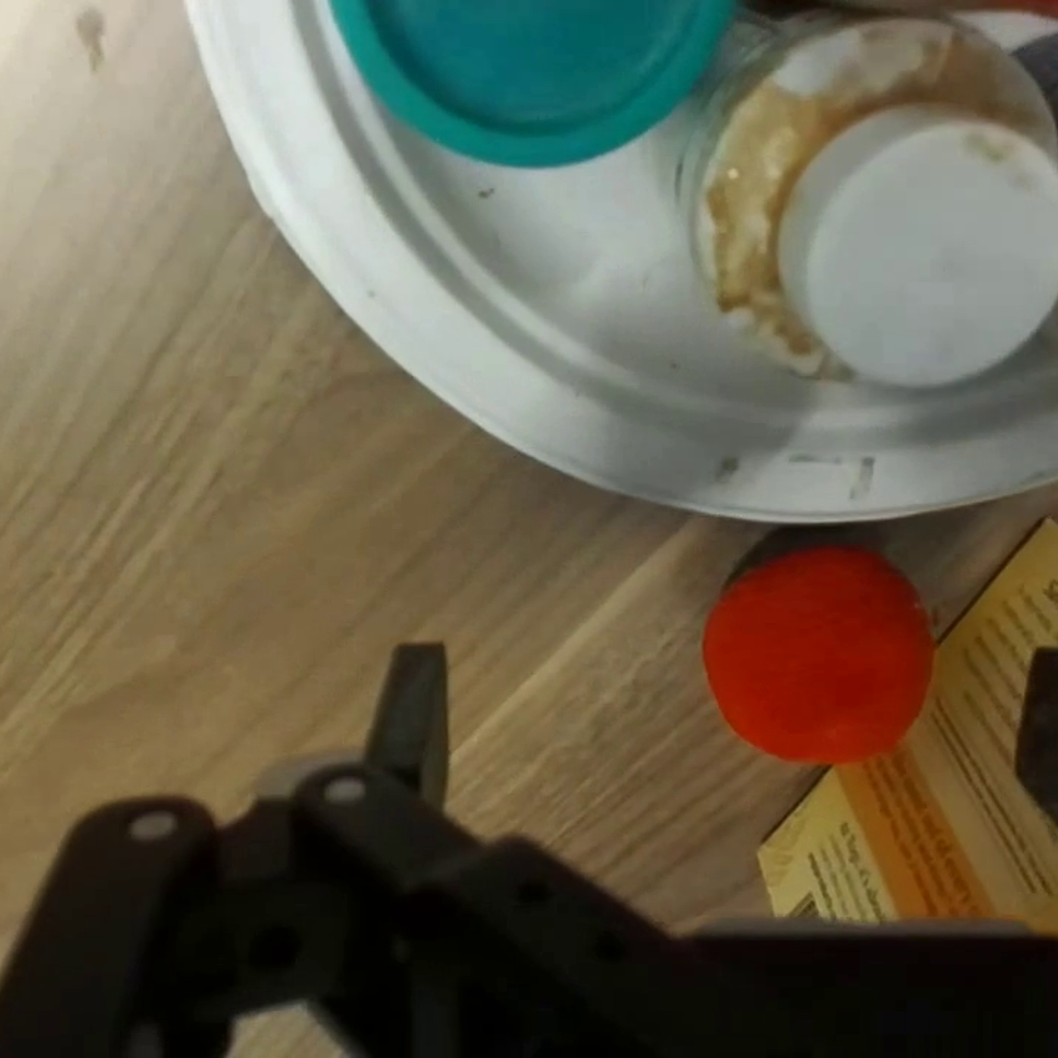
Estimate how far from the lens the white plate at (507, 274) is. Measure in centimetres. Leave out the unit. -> 19.4
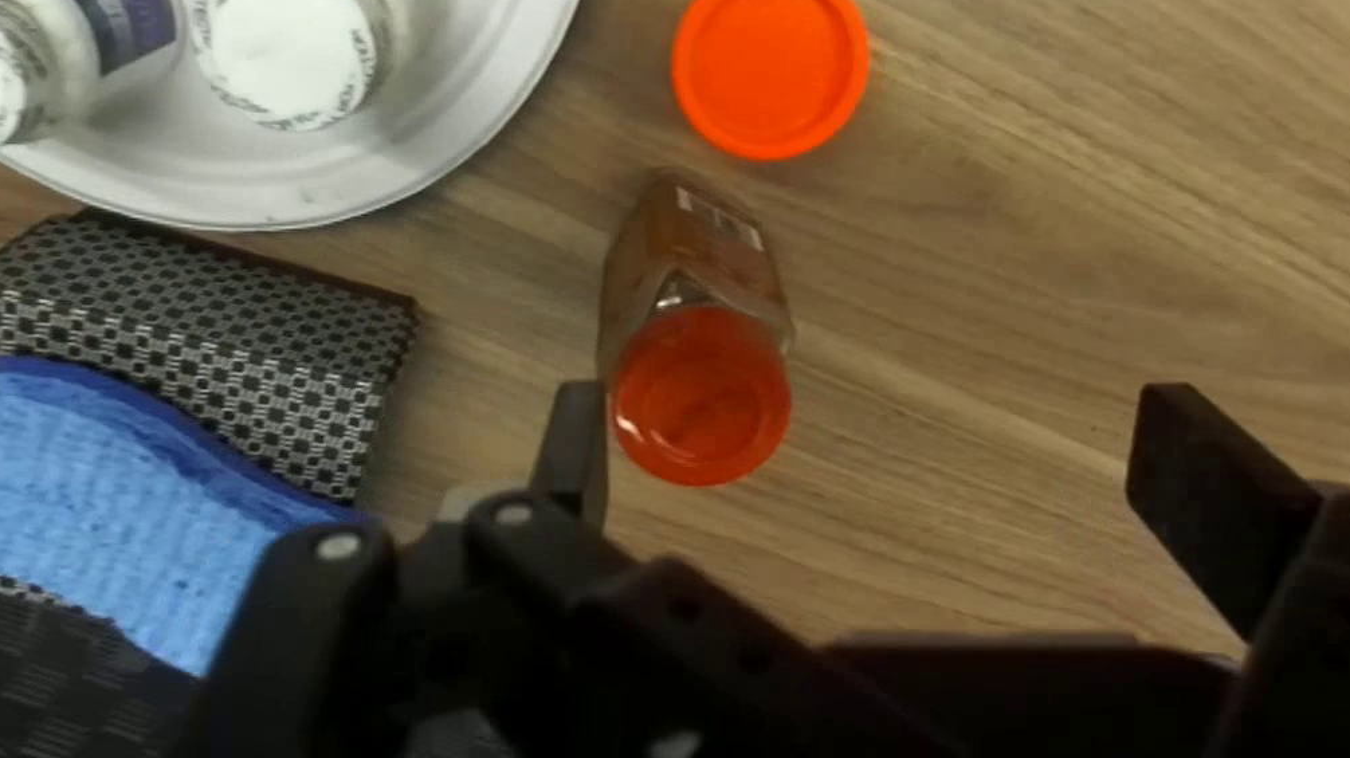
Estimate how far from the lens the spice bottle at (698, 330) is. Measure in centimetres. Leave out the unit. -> 22.9
